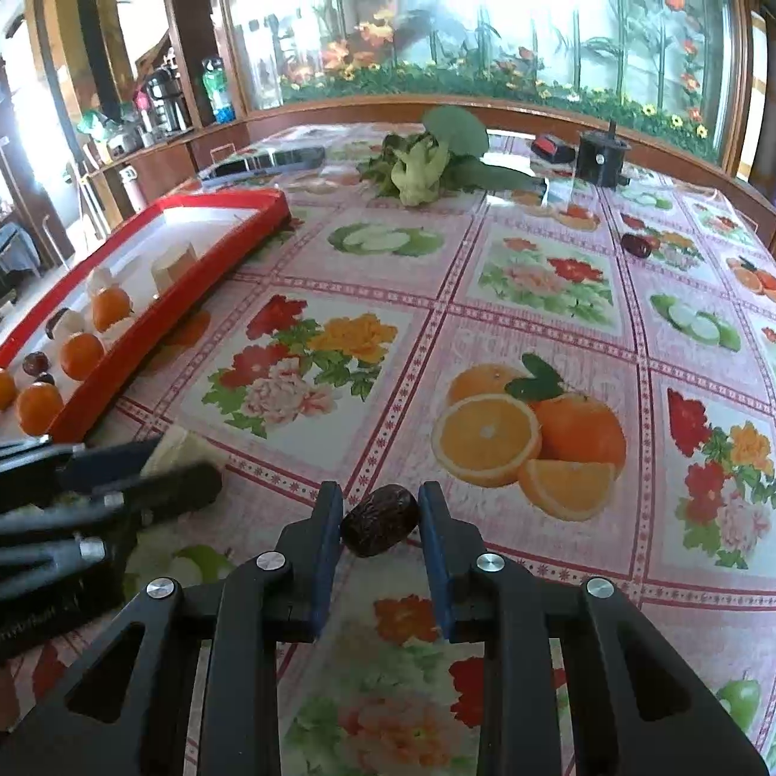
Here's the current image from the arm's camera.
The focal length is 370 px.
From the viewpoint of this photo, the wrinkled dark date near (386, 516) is 11.0 cm away.
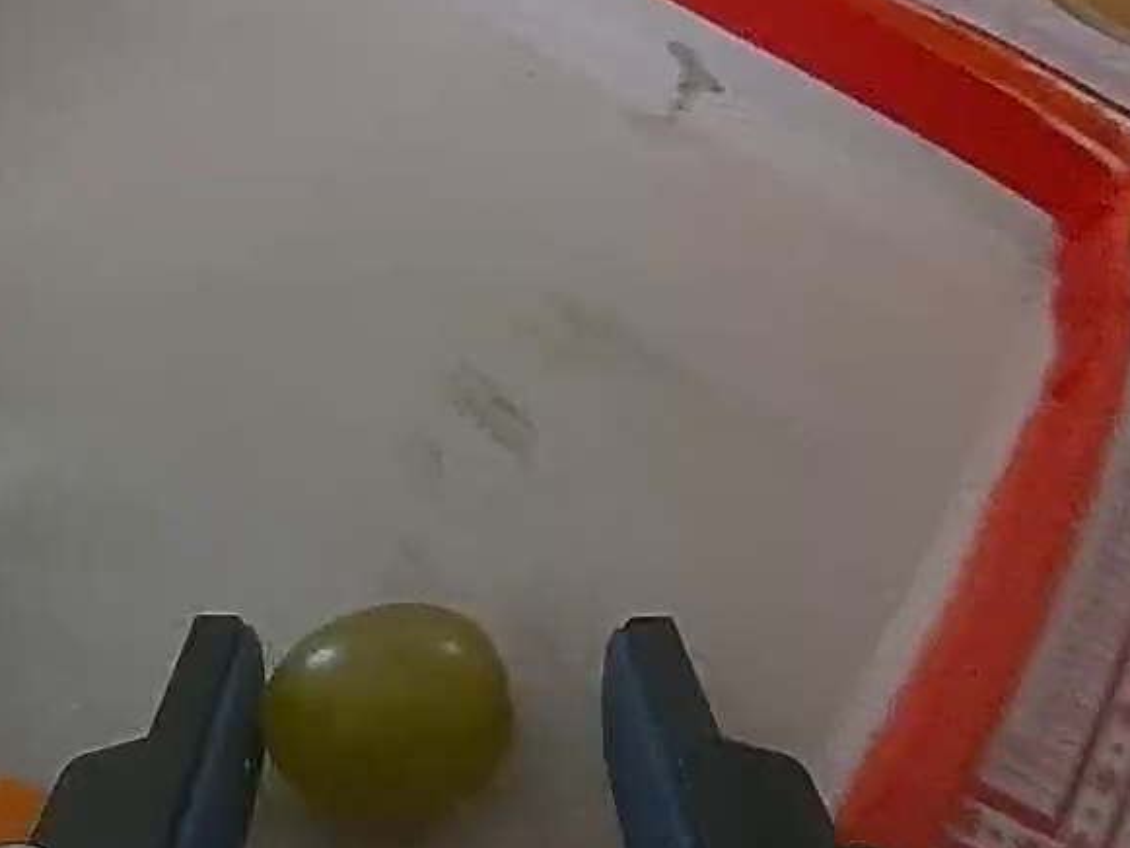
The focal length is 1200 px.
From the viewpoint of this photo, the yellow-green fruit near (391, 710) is 11.6 cm away.
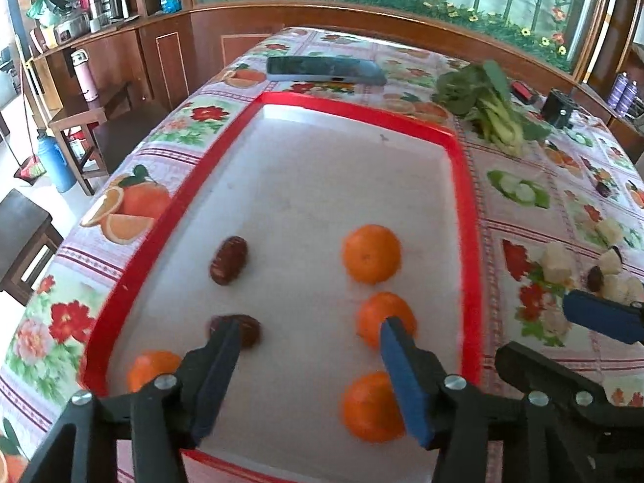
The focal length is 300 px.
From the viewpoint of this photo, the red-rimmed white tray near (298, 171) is 24.5 cm away.
